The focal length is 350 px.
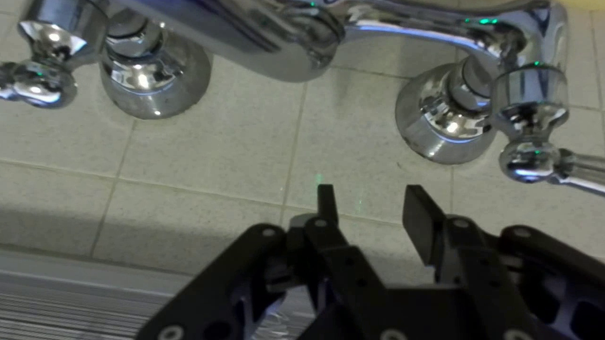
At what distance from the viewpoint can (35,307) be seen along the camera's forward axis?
0.604ft

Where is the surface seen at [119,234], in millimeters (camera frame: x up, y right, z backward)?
(-39, -112, -213)

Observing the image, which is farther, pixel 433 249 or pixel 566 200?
pixel 566 200

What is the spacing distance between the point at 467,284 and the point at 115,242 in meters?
0.20

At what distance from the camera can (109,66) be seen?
8.19 inches

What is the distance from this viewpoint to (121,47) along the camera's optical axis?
0.634ft

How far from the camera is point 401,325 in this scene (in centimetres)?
7.1

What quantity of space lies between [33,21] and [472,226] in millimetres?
186

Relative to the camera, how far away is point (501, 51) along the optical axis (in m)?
0.15

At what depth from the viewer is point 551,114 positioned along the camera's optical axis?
0.466 ft

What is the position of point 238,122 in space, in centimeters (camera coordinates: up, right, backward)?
(3.2, -4.2, -23.1)

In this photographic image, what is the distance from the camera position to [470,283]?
0.09 meters

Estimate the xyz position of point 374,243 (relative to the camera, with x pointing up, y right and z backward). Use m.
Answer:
(-0.046, 0.046, -0.218)

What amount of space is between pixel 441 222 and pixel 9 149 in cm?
25.6

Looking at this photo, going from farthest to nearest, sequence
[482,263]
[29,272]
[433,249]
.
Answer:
[29,272] → [433,249] → [482,263]

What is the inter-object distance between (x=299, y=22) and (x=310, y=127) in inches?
4.18

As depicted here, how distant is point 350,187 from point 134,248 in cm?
13.9

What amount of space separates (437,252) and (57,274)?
0.640 ft

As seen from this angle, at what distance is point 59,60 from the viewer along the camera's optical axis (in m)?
0.14

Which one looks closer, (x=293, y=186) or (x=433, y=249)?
(x=433, y=249)

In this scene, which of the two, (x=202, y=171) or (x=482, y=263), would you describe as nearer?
(x=482, y=263)

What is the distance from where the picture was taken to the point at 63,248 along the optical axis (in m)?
0.21

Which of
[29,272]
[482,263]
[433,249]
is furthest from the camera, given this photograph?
[29,272]
